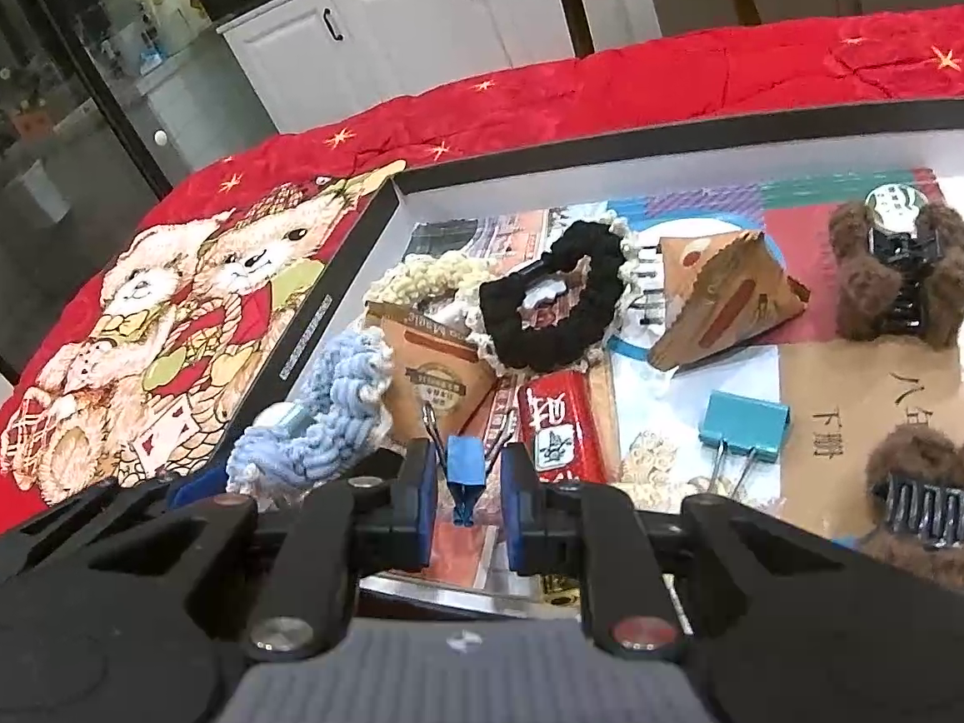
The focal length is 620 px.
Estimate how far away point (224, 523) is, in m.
0.080
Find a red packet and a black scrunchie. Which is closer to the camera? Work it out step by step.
Red packet: pixel (558, 431), depth ≈ 19.5 cm
Black scrunchie: pixel (549, 349), depth ≈ 22.1 cm
Comparison: 19.5 < 22.1
Closer: red packet
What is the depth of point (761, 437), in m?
0.168
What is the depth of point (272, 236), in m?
0.432
